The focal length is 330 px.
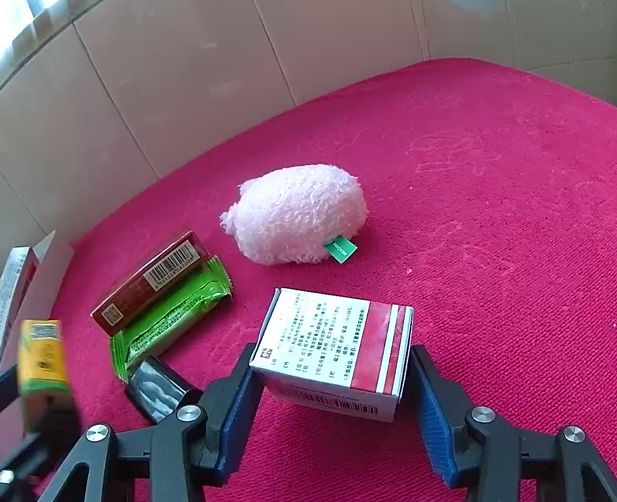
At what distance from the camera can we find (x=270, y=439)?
0.12 m

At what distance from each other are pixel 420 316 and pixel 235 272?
11.7 centimetres

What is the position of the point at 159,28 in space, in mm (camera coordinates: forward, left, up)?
(283, 175, 257)

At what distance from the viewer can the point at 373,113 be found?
30.2 cm

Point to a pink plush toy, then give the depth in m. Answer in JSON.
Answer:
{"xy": [299, 216], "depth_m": 0.159}

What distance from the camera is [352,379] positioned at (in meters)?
0.09

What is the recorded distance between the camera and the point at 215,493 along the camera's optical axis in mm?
107

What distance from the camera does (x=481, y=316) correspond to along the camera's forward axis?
0.409 feet

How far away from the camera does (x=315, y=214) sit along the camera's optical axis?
0.518 feet

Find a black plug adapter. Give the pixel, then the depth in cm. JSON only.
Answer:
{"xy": [159, 389], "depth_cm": 13.0}

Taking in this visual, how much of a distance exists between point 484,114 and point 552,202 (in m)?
0.13

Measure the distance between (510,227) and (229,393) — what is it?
155 mm

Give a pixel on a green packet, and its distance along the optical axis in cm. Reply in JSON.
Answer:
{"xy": [170, 320], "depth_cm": 17.7}

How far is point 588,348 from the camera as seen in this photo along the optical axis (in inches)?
3.64

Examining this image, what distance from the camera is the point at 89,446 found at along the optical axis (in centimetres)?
5.5

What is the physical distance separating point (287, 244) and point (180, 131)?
0.949 ft

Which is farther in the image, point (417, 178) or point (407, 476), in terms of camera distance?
point (417, 178)

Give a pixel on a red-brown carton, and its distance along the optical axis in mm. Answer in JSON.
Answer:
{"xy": [150, 282], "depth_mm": 183}

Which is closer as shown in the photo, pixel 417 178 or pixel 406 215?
pixel 406 215

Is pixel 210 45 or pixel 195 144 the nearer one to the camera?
pixel 210 45

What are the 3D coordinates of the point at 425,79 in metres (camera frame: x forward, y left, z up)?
(0.333, -0.134, 0.207)
